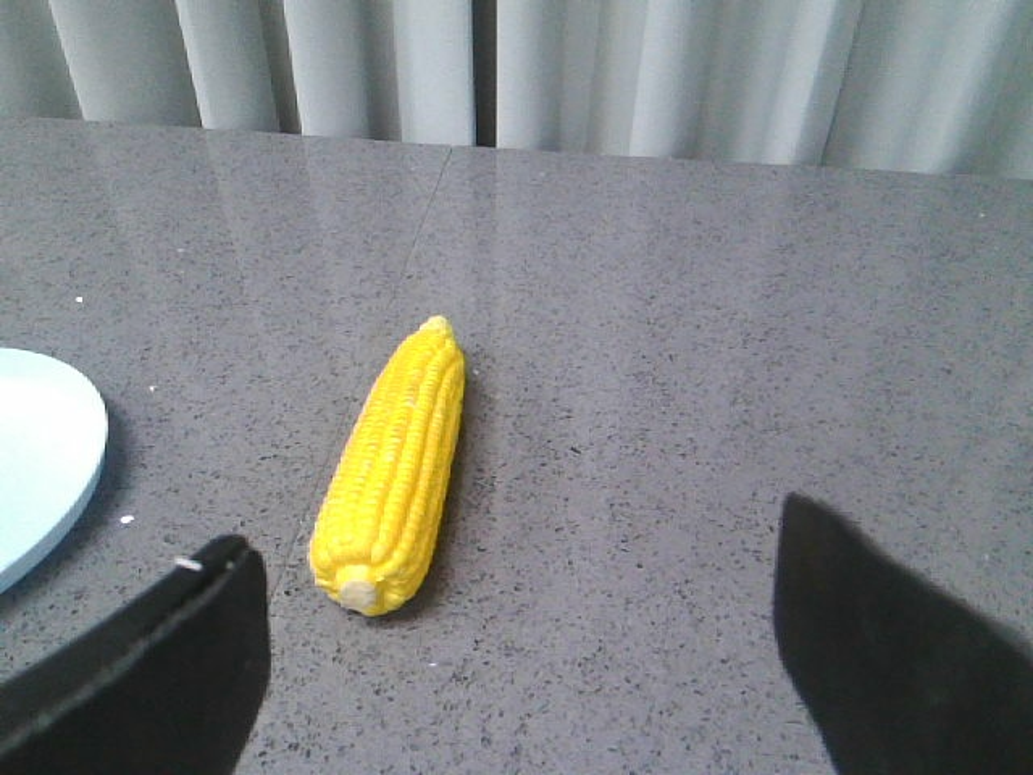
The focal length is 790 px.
To fit around the corn at [375, 536], the fingers should spread 45 mm.
Of the pair the plate at [52, 407] and the corn at [375, 536], the one farther out is the plate.
